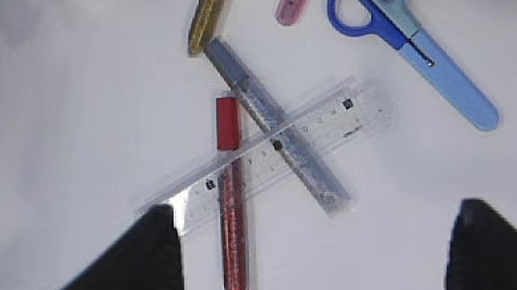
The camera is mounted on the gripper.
If this photo were flipped vertically, which side of the blue scissors would the red glitter glue pen @ (232, 215) appear on, left or right?
left
If a pointer landed on the silver glitter glue pen @ (276, 123) when it was meant for the blue scissors, which direction would correct it, left or right?
right
